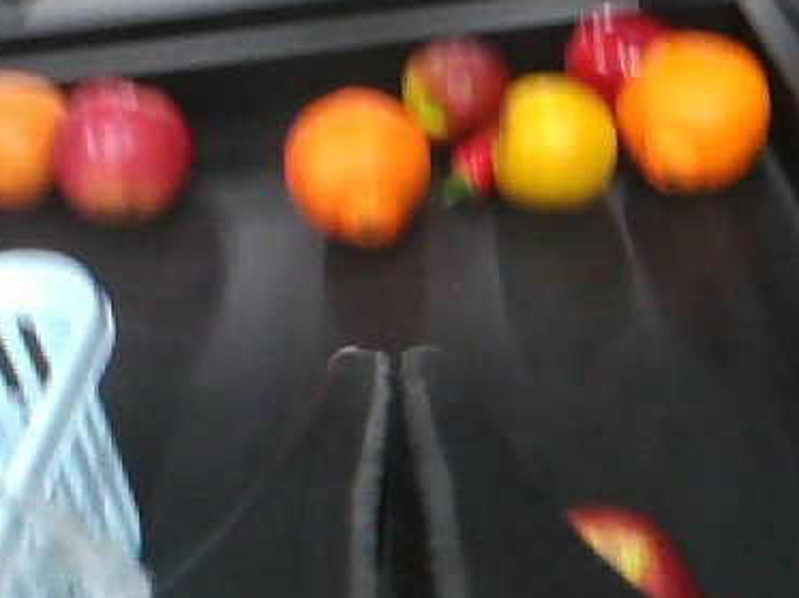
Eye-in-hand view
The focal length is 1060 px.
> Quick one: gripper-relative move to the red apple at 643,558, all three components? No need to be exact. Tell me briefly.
Shift 0.08 m right, 0.19 m down and 0.19 m forward.
